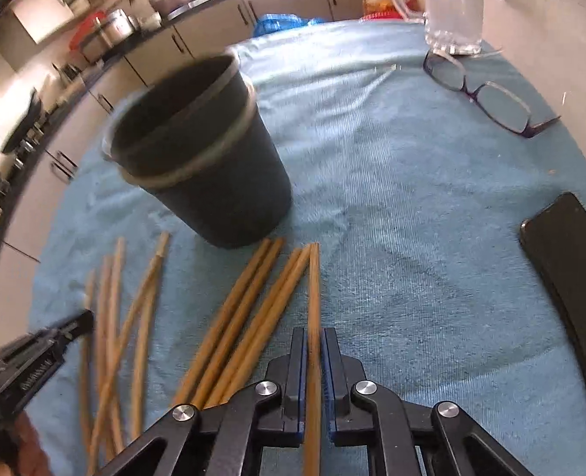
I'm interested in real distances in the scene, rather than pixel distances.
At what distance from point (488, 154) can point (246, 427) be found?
8.65 inches

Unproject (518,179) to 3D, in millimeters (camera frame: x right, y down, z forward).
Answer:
(161, -48, 138)

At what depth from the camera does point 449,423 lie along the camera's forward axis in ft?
0.15

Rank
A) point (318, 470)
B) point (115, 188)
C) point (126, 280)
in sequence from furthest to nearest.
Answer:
point (115, 188) → point (126, 280) → point (318, 470)

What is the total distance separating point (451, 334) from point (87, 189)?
450mm

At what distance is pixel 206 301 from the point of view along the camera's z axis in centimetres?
16.3

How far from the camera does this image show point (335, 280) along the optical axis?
0.478ft

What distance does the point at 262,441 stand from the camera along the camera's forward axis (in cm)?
5.6

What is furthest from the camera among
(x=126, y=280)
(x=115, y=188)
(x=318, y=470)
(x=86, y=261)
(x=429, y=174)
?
(x=115, y=188)

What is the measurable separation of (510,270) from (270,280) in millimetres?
146

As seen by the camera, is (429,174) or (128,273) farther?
(128,273)

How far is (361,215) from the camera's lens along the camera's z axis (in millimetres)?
159

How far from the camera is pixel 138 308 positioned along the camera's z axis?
0.17 m

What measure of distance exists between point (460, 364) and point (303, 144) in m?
0.18

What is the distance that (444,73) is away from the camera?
0.20 m

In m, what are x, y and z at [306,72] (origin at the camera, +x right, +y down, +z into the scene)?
(0.012, -0.187, 0.259)

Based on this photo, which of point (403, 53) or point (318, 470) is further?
point (403, 53)

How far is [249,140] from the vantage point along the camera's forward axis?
120 mm

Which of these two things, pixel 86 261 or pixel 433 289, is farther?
pixel 86 261

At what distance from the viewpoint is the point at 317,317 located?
0.13 metres

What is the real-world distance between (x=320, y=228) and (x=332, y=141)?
78mm

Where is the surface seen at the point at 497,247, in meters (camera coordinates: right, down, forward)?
(0.122, 0.002, 0.125)

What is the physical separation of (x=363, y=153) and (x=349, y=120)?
0.137 feet
